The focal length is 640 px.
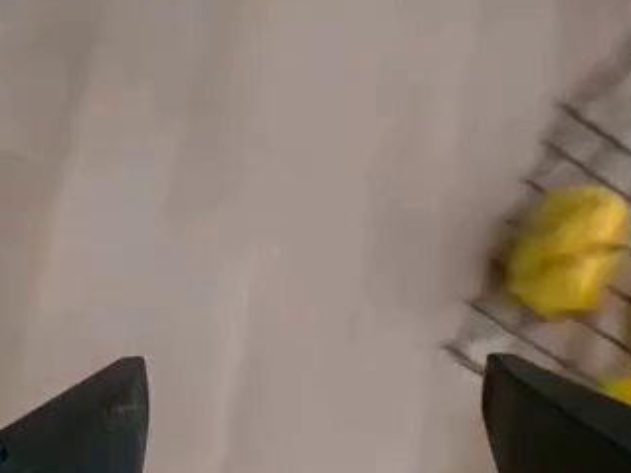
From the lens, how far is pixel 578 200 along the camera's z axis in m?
0.317

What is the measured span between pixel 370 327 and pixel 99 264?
0.428 ft

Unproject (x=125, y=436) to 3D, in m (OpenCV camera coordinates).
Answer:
(-0.028, 0.030, 0.091)

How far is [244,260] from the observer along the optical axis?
0.297 meters

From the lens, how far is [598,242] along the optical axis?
0.306 meters

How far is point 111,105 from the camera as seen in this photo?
0.292 m

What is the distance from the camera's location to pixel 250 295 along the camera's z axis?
295 mm

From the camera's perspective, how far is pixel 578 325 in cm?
34.8

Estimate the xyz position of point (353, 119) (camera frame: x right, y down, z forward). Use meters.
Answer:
(0.018, -0.058, 0.330)

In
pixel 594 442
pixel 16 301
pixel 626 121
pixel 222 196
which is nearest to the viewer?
pixel 594 442

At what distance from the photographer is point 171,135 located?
298 mm

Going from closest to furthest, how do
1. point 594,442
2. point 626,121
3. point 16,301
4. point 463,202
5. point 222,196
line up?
point 594,442
point 16,301
point 222,196
point 463,202
point 626,121

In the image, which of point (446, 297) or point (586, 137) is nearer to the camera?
point (446, 297)

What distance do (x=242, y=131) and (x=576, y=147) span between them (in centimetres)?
18.7

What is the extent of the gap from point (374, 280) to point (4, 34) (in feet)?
0.676

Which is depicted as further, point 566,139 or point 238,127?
point 566,139

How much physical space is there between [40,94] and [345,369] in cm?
18.9

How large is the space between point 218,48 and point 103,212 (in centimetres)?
9.9

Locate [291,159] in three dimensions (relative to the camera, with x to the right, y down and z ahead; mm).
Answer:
(-12, -37, 315)

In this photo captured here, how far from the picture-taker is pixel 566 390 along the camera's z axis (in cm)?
9.2

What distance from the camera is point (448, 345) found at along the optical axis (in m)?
0.322

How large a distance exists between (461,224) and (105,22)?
7.90 inches
